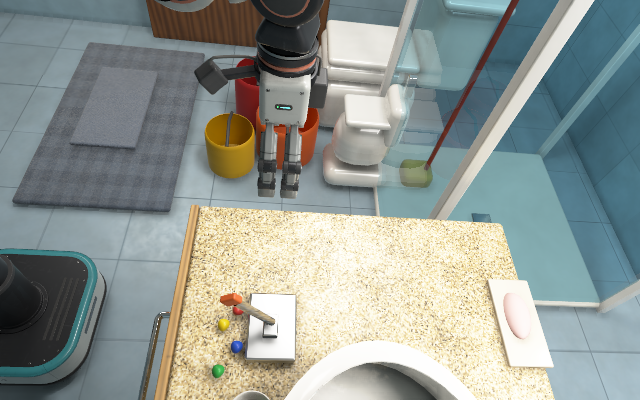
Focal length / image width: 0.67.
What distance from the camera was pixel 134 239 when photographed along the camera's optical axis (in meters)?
1.96

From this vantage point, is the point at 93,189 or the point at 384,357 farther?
the point at 93,189

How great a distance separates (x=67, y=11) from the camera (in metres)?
2.75

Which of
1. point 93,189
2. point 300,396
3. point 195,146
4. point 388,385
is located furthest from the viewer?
point 195,146

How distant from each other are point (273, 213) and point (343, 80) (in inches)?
54.00

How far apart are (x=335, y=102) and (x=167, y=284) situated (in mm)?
1242

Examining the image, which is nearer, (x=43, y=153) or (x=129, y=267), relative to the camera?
(x=129, y=267)

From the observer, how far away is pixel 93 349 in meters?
1.67

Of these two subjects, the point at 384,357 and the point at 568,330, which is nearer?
the point at 384,357

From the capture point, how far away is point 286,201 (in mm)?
2182

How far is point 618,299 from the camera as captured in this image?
191.7cm

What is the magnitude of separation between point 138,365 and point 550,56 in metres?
1.68

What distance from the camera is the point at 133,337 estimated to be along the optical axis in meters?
1.71

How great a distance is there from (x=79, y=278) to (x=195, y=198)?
656 mm

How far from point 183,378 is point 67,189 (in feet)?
5.13

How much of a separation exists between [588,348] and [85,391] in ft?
6.86

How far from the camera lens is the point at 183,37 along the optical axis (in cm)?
278.9

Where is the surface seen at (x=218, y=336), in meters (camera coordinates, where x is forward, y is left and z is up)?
(0.873, 0.206, -0.276)

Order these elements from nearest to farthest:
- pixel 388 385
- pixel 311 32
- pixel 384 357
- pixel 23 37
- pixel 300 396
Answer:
pixel 311 32
pixel 300 396
pixel 384 357
pixel 388 385
pixel 23 37

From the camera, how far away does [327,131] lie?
250.2 centimetres

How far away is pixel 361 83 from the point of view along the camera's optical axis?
2.28 m

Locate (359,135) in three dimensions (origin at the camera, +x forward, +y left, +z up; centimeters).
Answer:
(199.3, -18.3, 29.8)

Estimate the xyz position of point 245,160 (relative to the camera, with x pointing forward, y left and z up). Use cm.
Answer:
(214.4, 37.0, 19.6)
